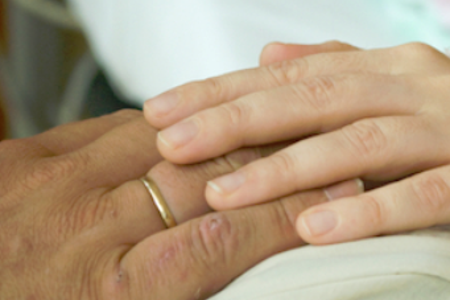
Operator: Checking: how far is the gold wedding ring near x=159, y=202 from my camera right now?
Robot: The camera is 24.0 cm from the gold wedding ring near x=159, y=202.
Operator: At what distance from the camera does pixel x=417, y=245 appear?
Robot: Estimated at 22.2 cm.
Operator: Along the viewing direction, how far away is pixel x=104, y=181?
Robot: It's about 24.9 cm away.
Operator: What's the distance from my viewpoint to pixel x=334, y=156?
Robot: Roughly 24.2 cm.
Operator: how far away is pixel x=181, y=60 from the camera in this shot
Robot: Looks like 35.7 cm.
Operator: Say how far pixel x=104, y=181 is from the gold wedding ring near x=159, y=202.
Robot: Roughly 2.4 cm.
